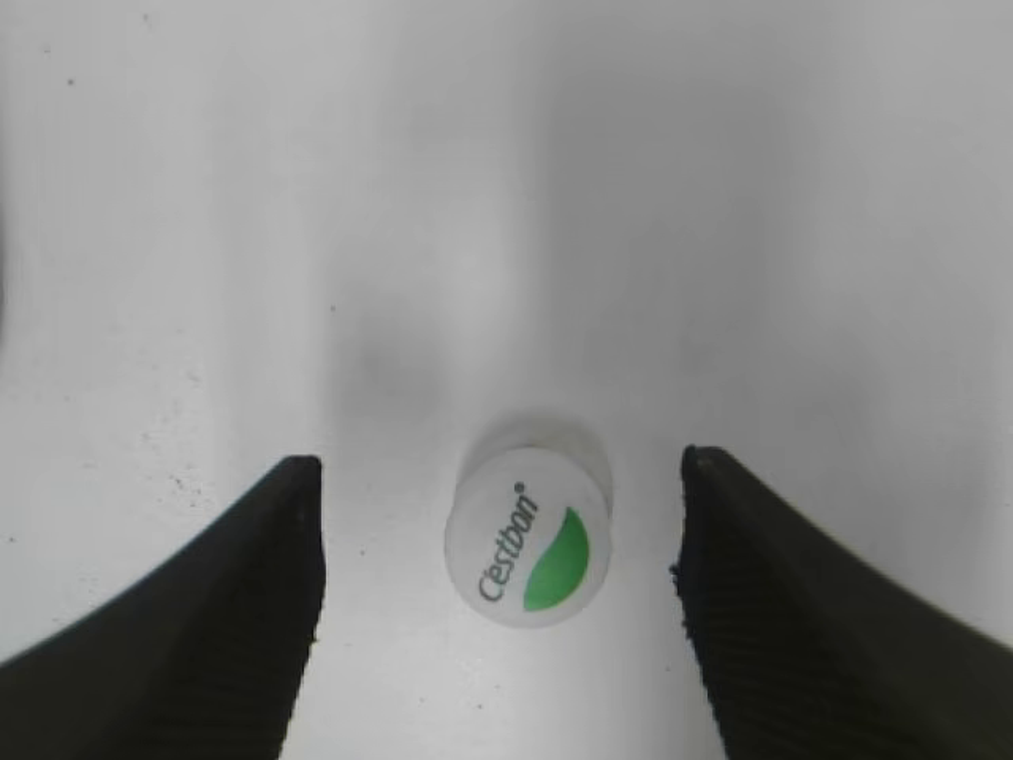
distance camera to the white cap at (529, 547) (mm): 133
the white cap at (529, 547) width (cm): 3
